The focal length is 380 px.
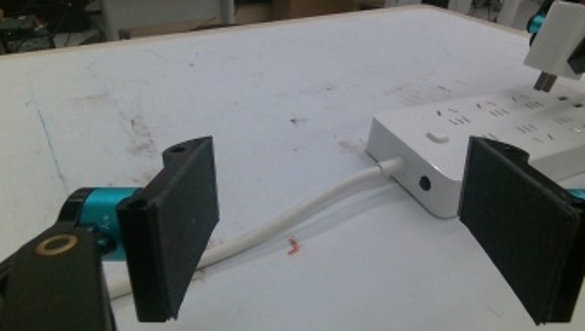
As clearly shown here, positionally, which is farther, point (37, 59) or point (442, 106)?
point (37, 59)

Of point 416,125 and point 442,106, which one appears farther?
point 442,106

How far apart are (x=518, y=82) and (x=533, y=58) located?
16.4 cm

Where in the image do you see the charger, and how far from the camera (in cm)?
(561, 35), 25.9 cm

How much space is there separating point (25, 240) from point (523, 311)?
0.250 meters

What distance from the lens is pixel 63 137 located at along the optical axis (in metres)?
0.274

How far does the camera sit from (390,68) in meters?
0.427

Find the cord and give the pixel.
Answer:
(303, 212)

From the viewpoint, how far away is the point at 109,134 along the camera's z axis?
0.282 m

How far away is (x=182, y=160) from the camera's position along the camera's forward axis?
0.089 meters

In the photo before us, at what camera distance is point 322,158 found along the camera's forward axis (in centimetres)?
27.1

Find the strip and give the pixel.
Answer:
[511,136]

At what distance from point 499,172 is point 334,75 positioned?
1.063ft

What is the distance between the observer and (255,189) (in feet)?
0.783

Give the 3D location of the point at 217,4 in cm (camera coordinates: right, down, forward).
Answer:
(-39.0, -84.3, 194.8)

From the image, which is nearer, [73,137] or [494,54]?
[73,137]

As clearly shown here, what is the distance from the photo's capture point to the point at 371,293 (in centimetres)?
18.0

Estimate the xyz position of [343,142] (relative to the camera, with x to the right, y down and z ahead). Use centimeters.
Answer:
(4.0, -1.8, 28.9)

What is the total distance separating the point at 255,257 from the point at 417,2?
2.509 m

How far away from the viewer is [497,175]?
9.0 cm
